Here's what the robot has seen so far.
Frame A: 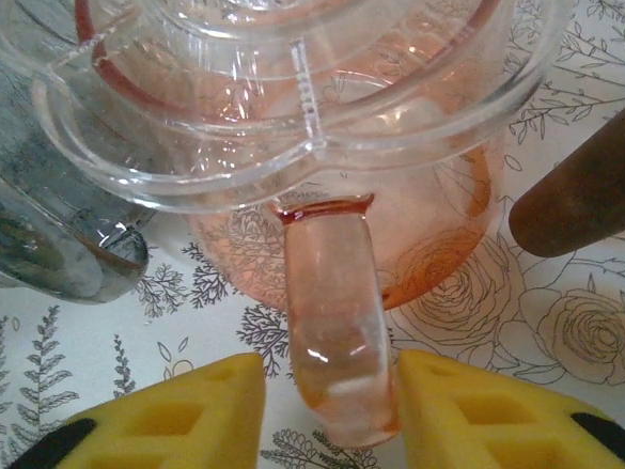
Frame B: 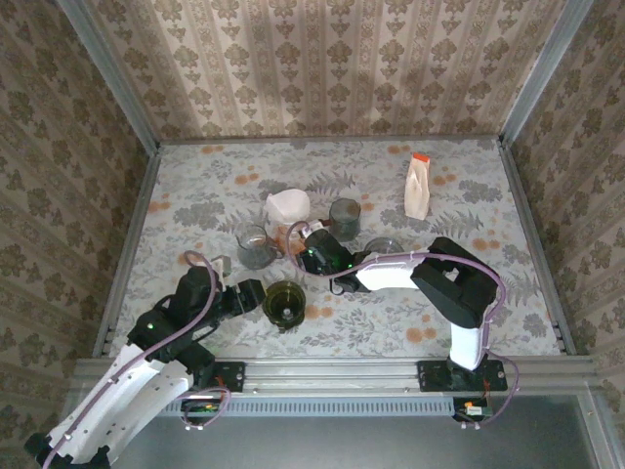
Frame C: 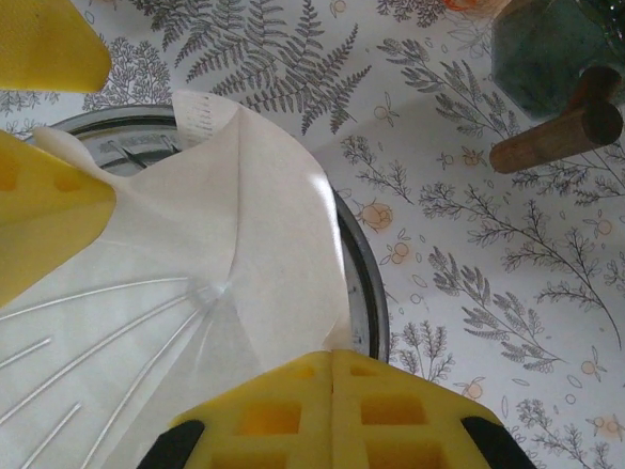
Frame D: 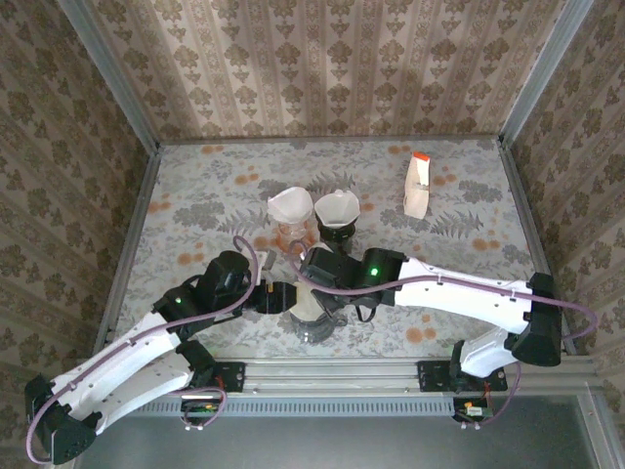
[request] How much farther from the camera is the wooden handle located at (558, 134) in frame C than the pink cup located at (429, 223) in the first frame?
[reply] 0.050 m
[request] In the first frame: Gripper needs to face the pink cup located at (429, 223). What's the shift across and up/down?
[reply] 0.033 m to the right, 0.011 m up
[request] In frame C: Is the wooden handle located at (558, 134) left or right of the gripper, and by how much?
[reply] 0.104 m to the right
